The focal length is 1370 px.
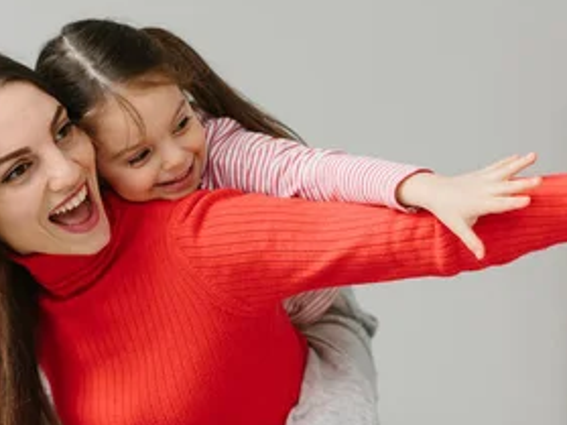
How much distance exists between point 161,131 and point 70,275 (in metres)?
0.18

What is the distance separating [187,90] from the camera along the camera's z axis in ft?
5.29

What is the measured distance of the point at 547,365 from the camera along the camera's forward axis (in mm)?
4259

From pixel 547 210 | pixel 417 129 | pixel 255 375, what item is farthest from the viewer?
pixel 417 129

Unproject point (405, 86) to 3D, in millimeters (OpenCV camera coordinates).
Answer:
(340, -351, 3820)

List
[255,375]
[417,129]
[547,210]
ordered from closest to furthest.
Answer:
[547,210] → [255,375] → [417,129]

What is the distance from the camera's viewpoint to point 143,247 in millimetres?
1440

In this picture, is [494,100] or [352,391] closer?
[352,391]

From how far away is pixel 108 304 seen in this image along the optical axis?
4.78ft

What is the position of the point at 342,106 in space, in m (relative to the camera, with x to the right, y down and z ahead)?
(0.16, -0.28, 3.66)

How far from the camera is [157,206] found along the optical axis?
57.8 inches

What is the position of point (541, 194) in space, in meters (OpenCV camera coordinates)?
(0.23, -0.02, 1.21)

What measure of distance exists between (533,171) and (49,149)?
290 centimetres

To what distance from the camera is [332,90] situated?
12.0ft

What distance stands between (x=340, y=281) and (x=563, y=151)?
307cm

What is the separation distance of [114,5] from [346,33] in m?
0.74

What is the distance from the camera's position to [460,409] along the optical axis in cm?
392

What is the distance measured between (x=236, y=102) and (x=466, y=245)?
0.50m

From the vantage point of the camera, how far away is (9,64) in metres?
1.43

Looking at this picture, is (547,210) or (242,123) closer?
(547,210)

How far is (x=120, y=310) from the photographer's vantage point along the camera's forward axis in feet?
4.74

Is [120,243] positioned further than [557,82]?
No

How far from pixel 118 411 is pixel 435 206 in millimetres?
448
